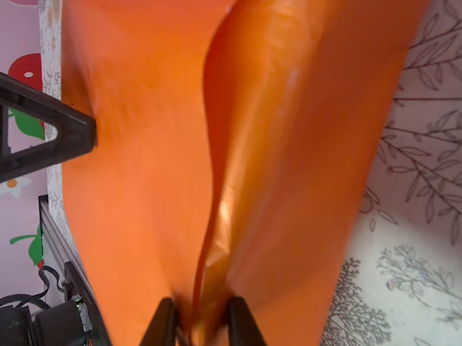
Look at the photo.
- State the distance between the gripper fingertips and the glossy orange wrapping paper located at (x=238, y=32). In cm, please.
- about 8.1 centimeters
